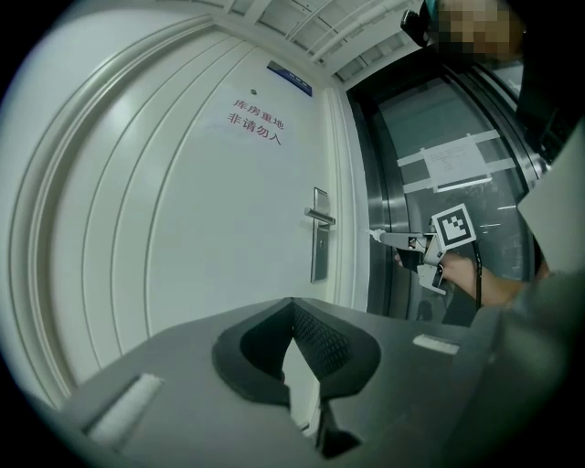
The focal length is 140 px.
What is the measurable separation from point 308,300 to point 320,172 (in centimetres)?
50.5

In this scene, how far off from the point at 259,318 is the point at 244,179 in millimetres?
332

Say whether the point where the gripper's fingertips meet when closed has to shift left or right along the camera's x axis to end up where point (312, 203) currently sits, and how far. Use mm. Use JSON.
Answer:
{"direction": "right", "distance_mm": 58}

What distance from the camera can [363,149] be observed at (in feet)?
2.394

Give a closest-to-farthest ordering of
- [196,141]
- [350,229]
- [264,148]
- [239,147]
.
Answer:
[196,141]
[239,147]
[264,148]
[350,229]

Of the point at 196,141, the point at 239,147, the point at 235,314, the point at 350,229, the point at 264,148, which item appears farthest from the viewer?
the point at 350,229

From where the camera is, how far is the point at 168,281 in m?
0.209

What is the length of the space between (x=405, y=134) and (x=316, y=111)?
57.0 centimetres

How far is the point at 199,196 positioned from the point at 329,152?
546 mm

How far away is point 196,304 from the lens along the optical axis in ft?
0.766

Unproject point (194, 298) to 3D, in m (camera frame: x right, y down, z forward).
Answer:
(-0.203, 0.138, 0.233)

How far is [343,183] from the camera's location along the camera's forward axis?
0.522 metres

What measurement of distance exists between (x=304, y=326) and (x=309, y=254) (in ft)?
1.124

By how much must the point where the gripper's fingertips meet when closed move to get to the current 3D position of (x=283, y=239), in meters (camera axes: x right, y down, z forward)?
(-0.032, -0.031, 0.269)

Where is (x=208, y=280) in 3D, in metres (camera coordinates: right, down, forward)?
(-0.177, 0.102, 0.257)

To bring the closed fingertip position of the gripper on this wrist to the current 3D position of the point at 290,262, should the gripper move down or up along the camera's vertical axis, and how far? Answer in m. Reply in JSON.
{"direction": "down", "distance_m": 0.034}

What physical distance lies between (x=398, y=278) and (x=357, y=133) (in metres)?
0.915

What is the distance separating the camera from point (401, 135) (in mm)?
616

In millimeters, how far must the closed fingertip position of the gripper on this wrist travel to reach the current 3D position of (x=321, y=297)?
374

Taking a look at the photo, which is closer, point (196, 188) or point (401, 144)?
point (196, 188)

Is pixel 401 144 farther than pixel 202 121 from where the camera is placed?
Yes

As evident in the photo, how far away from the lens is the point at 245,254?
31.2 centimetres

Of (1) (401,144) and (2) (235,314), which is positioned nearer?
(2) (235,314)

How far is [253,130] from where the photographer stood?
35.4cm

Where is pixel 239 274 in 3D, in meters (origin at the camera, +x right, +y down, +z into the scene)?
(-0.121, 0.099, 0.298)

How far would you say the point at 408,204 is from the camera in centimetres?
58.4

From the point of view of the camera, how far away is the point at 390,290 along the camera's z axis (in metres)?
0.579
